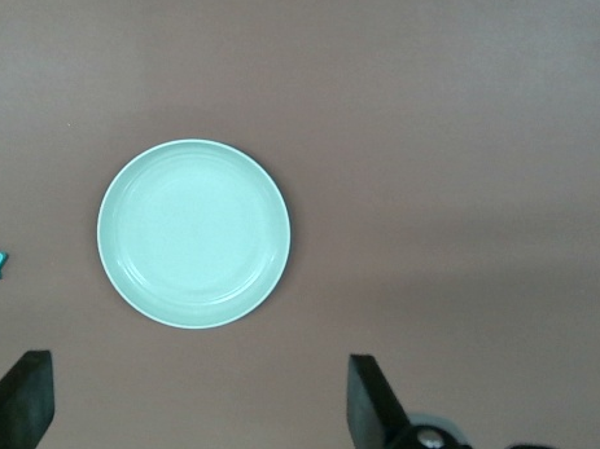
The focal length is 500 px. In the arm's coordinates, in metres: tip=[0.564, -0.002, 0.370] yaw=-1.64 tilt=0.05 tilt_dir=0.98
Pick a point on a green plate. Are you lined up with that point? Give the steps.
Green plate: at (193, 234)
Spot straight below the gripper: (240, 208)
Error right in the image ≈ -0.050 m
Error up in the image ≈ -0.029 m
Image right, in the arm's axes = (cos(yaw), sin(yaw)) = (cos(-1.64), sin(-1.64)) = (-0.069, -0.998)
Image up, in the arm's axes = (-sin(yaw), cos(yaw)) = (0.998, -0.069)
Move = error right × image right + error up × image up = -0.050 × (-0.069, -0.998) + (-0.029) × (0.998, -0.069) = (-0.025, 0.052) m
New position = tip + move = (0.564, -0.002) + (-0.025, 0.052) = (0.539, 0.050) m
Length of the move = √((-0.025)² + 0.052²) = 0.058 m
Lined up (within 0.02 m)? 0.058 ≥ 0.02, so no
